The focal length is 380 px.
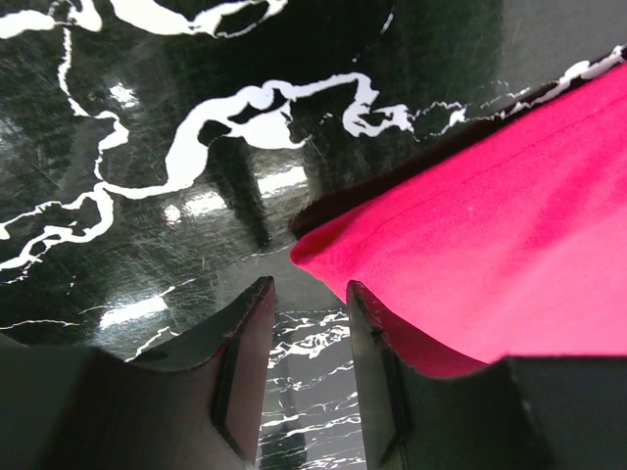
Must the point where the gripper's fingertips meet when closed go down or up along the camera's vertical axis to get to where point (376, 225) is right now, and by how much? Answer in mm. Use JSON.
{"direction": "up", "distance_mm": 24}

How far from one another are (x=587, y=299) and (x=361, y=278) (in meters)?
0.151

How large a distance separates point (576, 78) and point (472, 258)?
8.2 centimetres

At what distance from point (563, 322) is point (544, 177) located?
0.472 ft

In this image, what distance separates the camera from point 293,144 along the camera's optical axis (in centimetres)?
12.1

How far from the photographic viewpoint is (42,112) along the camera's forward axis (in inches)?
4.00

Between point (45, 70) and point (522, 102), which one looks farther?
point (522, 102)

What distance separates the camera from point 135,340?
0.186 m

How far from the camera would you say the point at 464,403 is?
4.5 centimetres

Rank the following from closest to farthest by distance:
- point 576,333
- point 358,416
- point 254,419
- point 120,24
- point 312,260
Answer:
point 120,24 → point 254,419 → point 312,260 → point 576,333 → point 358,416

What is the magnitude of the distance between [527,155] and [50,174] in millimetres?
158

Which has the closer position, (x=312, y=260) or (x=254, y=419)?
(x=254, y=419)

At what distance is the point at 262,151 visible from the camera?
121 mm

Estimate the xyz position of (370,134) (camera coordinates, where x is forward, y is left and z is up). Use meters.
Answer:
(0.122, -0.018, 0.033)

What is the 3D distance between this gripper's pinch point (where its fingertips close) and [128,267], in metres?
0.072

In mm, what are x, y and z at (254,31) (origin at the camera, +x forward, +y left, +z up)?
(95, 15, 52)

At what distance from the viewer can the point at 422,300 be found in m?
0.194

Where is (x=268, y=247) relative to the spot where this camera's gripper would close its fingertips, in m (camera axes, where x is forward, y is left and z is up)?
(0.004, 0.017, 0.016)

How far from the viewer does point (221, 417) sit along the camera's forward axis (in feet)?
0.236

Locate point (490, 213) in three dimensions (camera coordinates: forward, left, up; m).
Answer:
(0.152, -0.070, 0.010)

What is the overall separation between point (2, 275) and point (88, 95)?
8.8 centimetres

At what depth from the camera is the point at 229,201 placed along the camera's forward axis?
13.3 centimetres

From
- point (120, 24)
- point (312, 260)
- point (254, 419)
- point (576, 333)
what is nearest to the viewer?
point (120, 24)

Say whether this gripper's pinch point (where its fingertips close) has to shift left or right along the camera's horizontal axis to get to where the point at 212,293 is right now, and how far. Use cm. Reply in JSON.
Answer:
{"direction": "left", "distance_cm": 4.4}

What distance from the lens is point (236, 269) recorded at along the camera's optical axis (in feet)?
0.525

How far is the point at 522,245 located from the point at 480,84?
0.084 m

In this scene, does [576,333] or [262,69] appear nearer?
[262,69]
